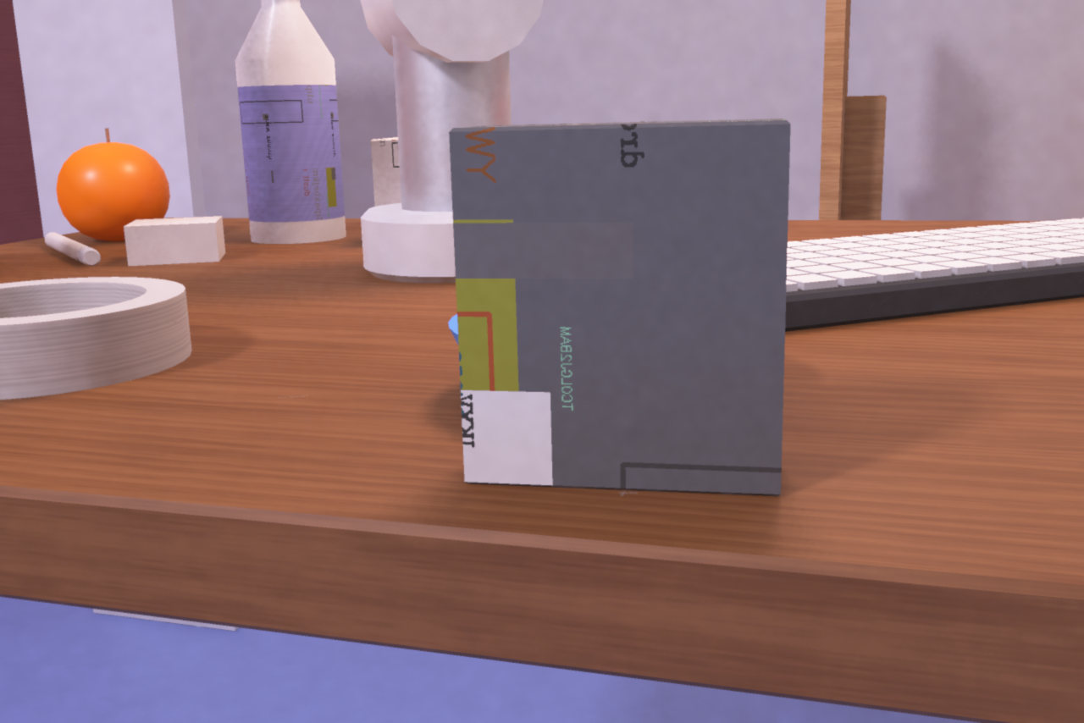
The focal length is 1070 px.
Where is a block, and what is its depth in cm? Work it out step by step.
Pixel: (174, 240)
Endpoints: (125, 243), (223, 238)
Size in the image = √((223 − 125)² + (243 − 238)²) = 98 px
Actual size ≈ 5.7 cm
Distance from the camera = focal length × actual size / size in the image = 1070 × 5.7 / 98 = 62.2 cm
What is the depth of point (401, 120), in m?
0.56
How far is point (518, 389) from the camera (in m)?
0.24
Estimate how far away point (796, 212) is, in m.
2.88
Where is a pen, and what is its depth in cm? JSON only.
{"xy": [73, 249], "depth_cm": 67.1}
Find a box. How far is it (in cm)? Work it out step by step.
Pixel: (622, 304)
Endpoints: (619, 123), (619, 489)
Size in the image = 489 − 123 = 366 px
Actual size ≈ 8.2 cm
Distance from the camera = focal length × actual size / size in the image = 1070 × 8.2 / 366 = 24.0 cm
